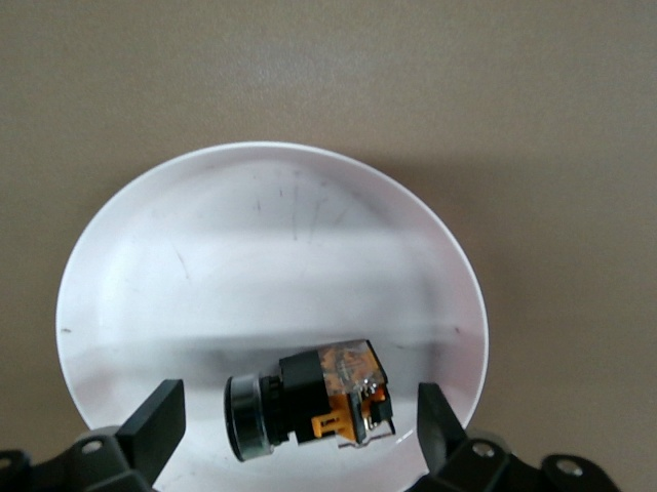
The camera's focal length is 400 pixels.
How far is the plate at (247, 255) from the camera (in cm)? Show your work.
Physical span ≈ 18.0 cm
Edges: (56, 317), (485, 317)
Span in pixels = 485 − 56 = 429 px
Distance from the camera = focal length × physical span ÷ span in pixels = 400 × 18.0 ÷ 429 = 16.8 cm
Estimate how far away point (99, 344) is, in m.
0.18
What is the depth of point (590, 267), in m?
0.18
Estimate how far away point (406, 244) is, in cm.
16.9
